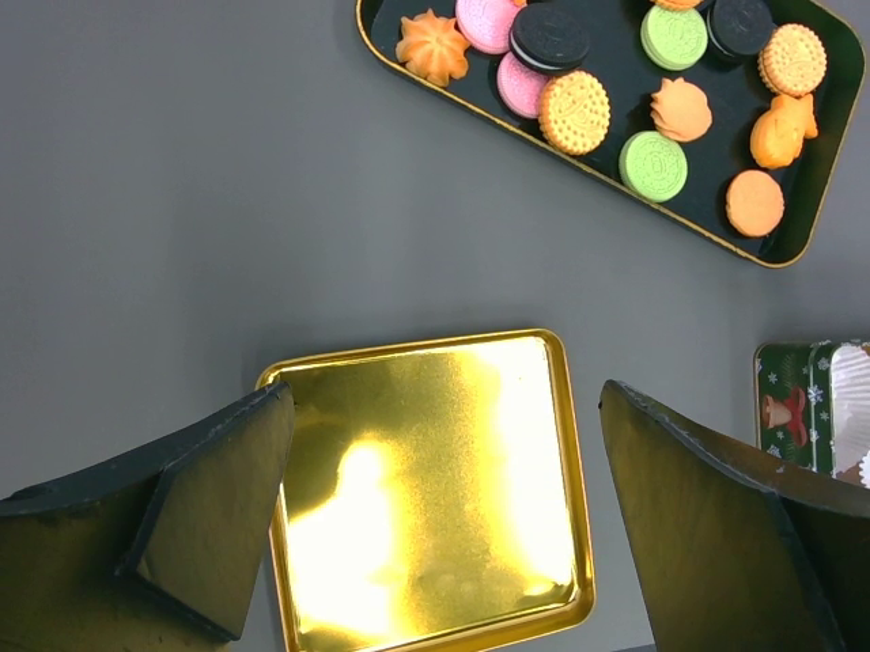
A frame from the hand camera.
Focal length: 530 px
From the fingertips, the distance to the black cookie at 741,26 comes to 34.7 centimeters.
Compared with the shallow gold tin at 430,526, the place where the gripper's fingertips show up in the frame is higher.
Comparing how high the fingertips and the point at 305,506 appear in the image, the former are higher.
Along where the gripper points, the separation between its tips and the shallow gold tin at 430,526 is 2.6 centimeters.
